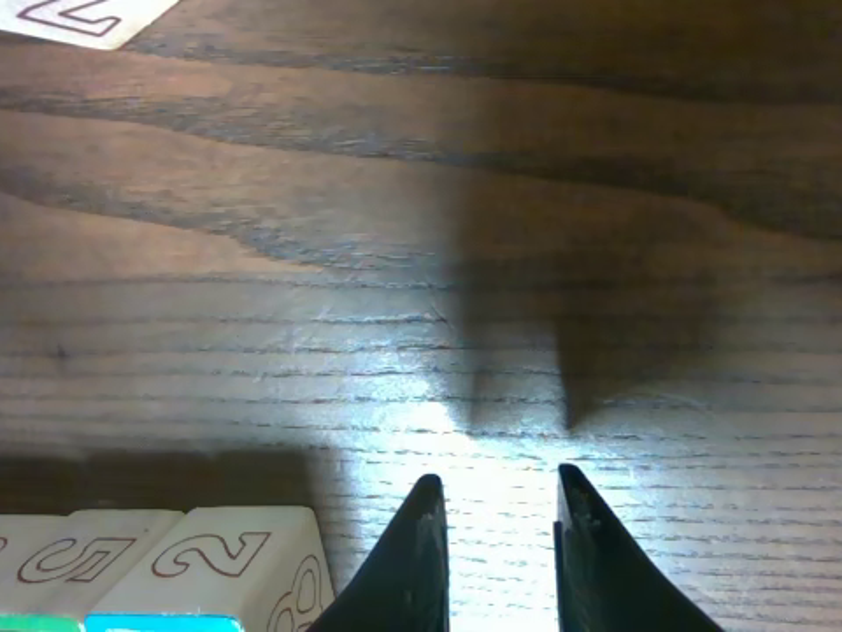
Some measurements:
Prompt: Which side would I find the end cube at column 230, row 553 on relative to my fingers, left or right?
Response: left

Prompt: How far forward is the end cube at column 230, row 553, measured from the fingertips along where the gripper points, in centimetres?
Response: 0.7

